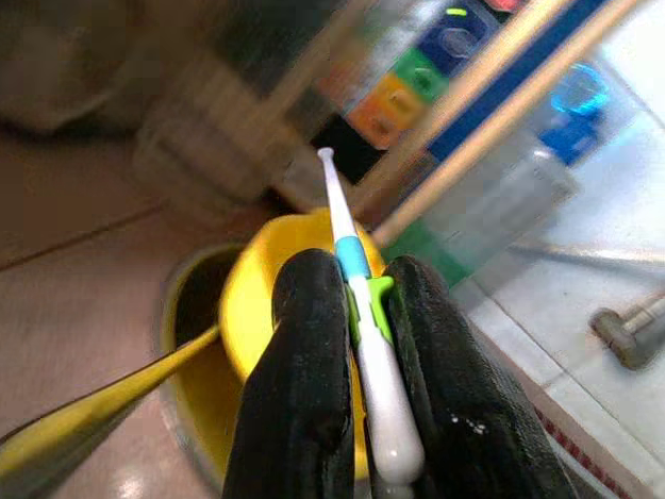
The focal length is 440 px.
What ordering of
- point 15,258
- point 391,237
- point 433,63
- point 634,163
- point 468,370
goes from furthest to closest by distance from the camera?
point 634,163 > point 391,237 > point 433,63 > point 15,258 > point 468,370

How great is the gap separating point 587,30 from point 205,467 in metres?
0.29

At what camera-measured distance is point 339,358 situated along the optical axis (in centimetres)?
6.4

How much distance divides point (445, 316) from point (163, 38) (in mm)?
203

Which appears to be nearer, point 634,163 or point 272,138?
point 272,138

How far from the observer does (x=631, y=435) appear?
1.703 ft

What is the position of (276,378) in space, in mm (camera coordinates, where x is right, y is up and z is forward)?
(-8, -18, 61)

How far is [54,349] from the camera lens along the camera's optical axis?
0.476 ft

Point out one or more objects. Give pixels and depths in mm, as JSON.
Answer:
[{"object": "thin white utensil", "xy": [363, 312], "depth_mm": 85}]

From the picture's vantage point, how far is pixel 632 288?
45.8cm

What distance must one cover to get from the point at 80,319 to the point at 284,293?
11.4 centimetres

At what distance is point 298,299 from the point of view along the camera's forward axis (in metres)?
0.08

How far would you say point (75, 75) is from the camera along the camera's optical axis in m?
0.19

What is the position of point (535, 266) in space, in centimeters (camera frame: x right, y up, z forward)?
(22.4, -1.9, 47.2)

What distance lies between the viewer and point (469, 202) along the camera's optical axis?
28.2cm

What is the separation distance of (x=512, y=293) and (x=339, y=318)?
46.4cm

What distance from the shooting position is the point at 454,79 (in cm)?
26.1
